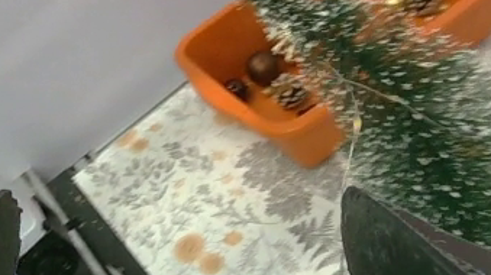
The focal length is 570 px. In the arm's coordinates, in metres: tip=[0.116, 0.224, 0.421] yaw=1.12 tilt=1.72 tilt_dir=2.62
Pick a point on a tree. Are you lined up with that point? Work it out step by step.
Tree: at (446, 151)
Where the gripper would land if lowered straight down: below the picture
Error right in the picture ≈ 0.085 m
Error up in the picture ≈ 0.100 m
Picture right, in the arm's axes = (cos(yaw), sin(yaw)) = (cos(1.12), sin(1.12)) = (0.436, 0.900)
Picture up, in the arm's axes = (-sin(yaw), cos(yaw)) = (-0.900, 0.436)
Move = error right × picture right + error up × picture up = 0.085 × (0.436, 0.900) + 0.100 × (-0.900, 0.436) = (-0.053, 0.120) m
Target = tip + move = (0.116, 0.224) + (-0.053, 0.120) = (0.063, 0.344) m
Distance to move = √((-0.053)² + 0.120²) = 0.131 m
Lined up (within 0.02 m)? 0.131 ≥ 0.02, so no
